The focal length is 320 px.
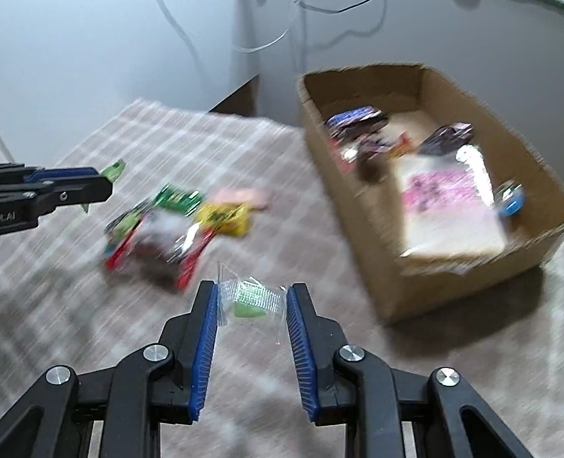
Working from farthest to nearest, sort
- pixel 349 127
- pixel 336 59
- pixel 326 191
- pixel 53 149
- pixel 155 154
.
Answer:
pixel 336 59
pixel 53 149
pixel 155 154
pixel 349 127
pixel 326 191

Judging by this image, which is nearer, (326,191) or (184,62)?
(326,191)

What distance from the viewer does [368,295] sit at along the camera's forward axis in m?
0.22

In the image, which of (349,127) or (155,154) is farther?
(155,154)

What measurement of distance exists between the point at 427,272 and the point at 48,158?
1.594 feet

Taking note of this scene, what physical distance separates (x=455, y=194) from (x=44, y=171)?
0.960 ft

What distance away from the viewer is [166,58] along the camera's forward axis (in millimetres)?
507

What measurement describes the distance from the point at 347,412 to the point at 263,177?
0.26 meters

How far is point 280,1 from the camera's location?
59.9 cm

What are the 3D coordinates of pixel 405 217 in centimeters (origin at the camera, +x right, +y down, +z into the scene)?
(8.4, -0.7, 20.8)

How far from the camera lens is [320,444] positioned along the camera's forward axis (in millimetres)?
153

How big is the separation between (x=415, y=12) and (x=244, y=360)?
0.65m

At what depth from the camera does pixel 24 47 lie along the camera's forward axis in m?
0.27

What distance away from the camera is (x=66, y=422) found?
0.05 m

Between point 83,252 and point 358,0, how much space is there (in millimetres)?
657

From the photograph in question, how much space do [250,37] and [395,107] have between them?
0.51 meters

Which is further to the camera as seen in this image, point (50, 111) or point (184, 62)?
point (184, 62)

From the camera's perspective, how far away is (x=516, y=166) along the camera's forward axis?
0.23m

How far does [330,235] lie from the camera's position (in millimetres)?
252

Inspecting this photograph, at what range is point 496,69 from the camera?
0.48 metres

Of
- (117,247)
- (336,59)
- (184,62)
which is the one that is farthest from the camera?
(336,59)

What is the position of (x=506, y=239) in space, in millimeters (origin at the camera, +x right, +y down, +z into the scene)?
(154, 10, 182)

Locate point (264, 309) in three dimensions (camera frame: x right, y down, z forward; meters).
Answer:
(-0.007, 0.032, 0.126)
